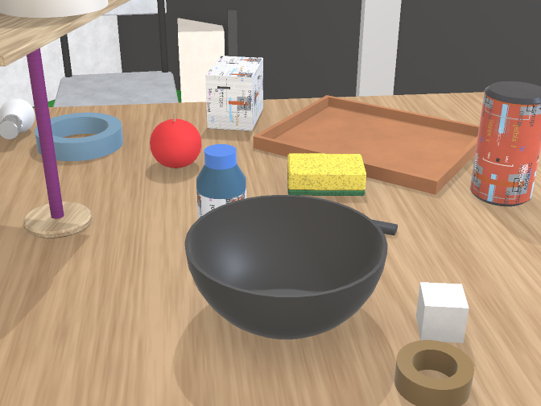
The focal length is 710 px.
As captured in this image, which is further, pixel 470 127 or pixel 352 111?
pixel 352 111

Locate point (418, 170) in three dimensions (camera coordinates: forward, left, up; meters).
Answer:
(0.849, -0.176, 0.039)

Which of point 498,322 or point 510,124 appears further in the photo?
point 510,124

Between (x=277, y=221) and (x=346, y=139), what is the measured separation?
0.322 metres

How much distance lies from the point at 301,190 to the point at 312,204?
0.158 metres

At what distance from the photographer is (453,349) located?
52.7cm

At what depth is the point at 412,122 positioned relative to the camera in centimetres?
98.9

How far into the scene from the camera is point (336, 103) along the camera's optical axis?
1044 millimetres

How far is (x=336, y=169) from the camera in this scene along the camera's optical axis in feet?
2.588

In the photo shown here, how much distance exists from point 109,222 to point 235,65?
1.120 ft

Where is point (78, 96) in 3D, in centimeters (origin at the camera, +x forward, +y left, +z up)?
(259.3, 70.2, 39.0)

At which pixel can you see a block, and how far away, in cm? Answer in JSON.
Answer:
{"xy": [442, 312], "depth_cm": 55.2}

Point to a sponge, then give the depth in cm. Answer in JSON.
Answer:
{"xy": [326, 175], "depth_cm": 78.2}

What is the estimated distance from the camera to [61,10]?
633 millimetres

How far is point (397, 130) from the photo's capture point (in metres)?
0.966

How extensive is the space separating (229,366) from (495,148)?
0.385 metres

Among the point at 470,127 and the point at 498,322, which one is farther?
the point at 470,127

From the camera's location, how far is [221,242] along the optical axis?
0.621 metres

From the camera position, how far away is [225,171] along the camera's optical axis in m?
0.655
